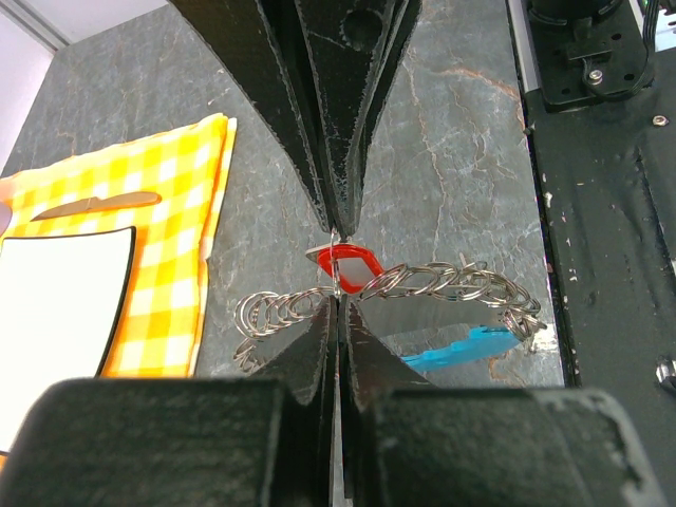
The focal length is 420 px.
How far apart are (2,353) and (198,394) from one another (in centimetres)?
51.4

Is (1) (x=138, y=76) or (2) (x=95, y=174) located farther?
(1) (x=138, y=76)

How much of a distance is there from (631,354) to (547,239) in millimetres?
86

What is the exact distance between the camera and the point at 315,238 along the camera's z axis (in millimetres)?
347

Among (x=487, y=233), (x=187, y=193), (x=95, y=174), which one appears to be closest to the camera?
(x=487, y=233)

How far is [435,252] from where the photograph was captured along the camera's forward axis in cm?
30.2

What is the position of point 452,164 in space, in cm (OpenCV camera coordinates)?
(8.5, -7.1, 32.5)

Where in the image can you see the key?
[351,263]

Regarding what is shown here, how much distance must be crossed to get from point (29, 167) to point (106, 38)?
0.238m

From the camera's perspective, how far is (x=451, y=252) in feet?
0.977

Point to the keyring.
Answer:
(433, 283)

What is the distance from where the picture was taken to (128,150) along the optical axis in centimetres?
48.8

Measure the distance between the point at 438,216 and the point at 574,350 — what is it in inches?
5.03

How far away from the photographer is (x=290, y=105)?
3.74 inches

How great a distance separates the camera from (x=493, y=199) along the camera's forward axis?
0.990 feet

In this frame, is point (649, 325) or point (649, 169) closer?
point (649, 325)

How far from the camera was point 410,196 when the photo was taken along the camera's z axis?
0.328 meters

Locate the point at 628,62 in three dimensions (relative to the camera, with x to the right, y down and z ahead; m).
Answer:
(0.203, -0.136, 0.291)

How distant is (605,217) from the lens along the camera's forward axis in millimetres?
266
